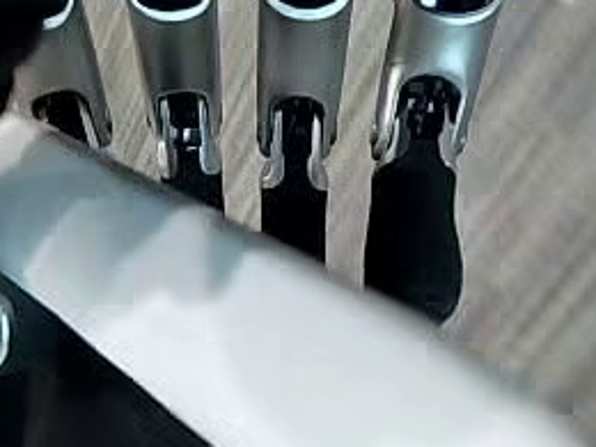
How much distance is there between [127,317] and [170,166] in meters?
0.083

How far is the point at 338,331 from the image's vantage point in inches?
2.78

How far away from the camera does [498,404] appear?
0.066 meters

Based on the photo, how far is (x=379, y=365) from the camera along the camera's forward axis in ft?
0.223

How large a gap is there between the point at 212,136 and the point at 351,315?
86mm

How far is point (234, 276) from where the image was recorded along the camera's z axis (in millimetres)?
76

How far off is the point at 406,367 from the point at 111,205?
1.63 inches

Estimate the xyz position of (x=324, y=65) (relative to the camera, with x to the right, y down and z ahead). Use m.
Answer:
(0.005, -0.029, 0.144)

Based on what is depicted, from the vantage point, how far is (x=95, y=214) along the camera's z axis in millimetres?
87

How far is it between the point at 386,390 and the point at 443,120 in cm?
8.3

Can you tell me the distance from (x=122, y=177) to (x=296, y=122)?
0.226ft

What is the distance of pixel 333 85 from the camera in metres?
0.151

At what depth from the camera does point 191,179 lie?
0.153 metres

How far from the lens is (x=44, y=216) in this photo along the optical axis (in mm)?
90

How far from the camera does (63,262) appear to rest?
8.6 cm

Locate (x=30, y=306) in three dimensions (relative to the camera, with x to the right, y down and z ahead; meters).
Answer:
(-0.036, 0.011, 0.094)

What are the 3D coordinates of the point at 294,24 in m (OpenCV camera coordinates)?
(-0.001, -0.033, 0.132)

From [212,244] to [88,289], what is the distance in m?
0.017
